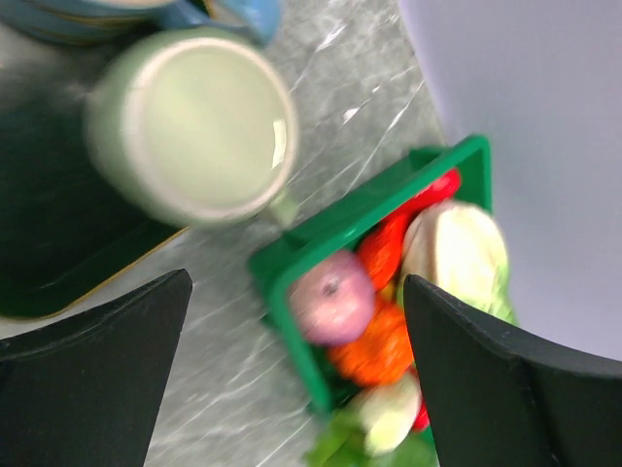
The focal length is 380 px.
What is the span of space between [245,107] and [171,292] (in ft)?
0.260

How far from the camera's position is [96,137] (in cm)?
15.1

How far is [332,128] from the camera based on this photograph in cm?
30.8

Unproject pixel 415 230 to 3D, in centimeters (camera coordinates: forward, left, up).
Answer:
(33.3, -9.3, 0.5)

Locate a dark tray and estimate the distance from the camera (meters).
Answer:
(58, 253), 0.212 meters

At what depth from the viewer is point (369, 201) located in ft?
1.005

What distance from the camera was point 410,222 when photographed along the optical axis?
1.132ft

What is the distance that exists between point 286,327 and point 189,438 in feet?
0.474

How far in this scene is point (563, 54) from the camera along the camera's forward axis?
26.2 cm

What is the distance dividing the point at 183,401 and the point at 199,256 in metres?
0.119

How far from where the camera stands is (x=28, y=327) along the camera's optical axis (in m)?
0.217

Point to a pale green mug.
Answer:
(194, 126)

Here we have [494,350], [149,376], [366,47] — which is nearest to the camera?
[494,350]

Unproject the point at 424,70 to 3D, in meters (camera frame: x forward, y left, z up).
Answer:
(0.350, -0.106, 0.153)

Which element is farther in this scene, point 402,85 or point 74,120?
point 402,85

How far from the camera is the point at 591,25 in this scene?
0.238 m

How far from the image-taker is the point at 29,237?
0.662 feet

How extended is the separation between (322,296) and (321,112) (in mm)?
141

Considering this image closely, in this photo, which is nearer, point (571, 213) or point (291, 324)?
point (291, 324)
